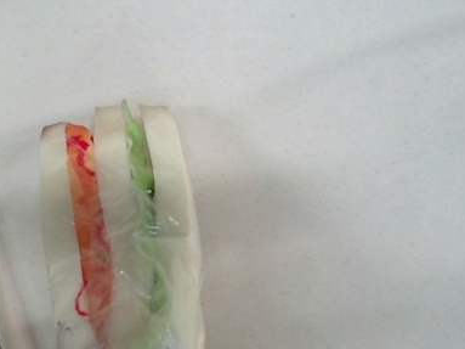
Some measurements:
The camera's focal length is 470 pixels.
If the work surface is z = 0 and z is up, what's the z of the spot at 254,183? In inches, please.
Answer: 0.0 inches
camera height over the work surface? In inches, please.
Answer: 7.9 inches
